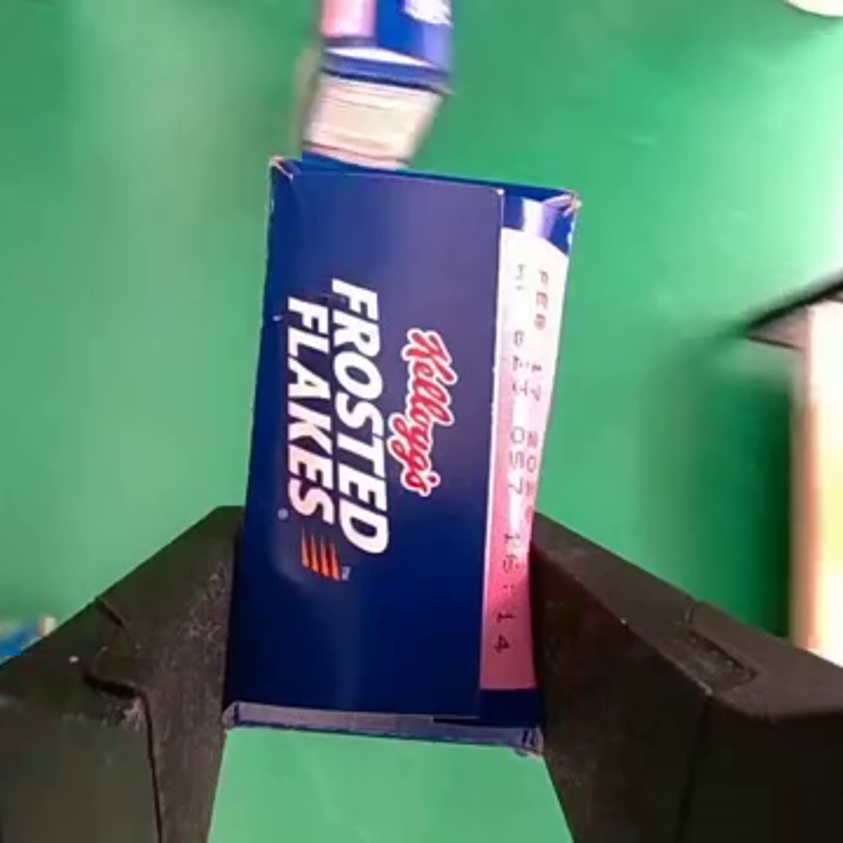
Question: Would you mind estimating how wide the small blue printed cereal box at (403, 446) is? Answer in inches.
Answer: 1.3 inches

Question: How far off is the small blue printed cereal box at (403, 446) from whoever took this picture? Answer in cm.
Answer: 8.8 centimetres

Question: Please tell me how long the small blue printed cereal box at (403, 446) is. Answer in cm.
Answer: 6.5 centimetres

